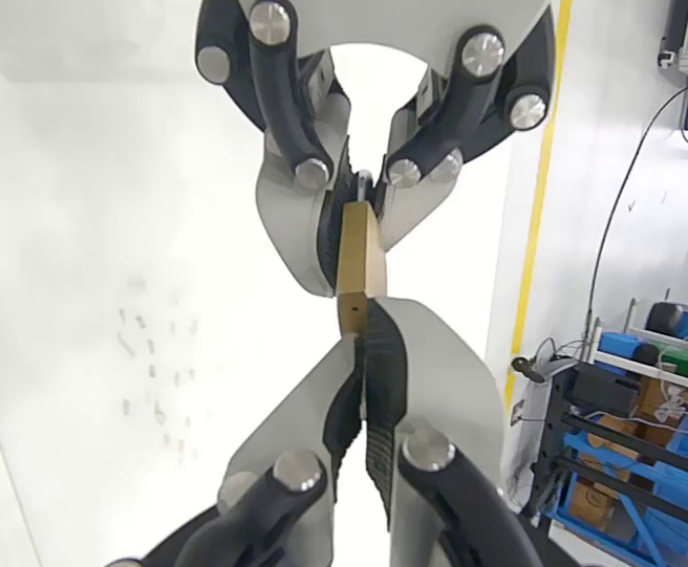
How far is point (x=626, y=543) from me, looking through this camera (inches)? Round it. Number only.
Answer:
104
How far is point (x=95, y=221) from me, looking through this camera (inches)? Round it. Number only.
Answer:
9
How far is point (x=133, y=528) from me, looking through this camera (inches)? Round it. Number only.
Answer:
11
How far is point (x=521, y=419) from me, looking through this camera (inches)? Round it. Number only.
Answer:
101
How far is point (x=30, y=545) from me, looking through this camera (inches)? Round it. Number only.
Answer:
10
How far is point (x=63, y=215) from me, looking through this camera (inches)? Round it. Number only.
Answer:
9
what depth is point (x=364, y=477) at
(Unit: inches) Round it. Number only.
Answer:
17
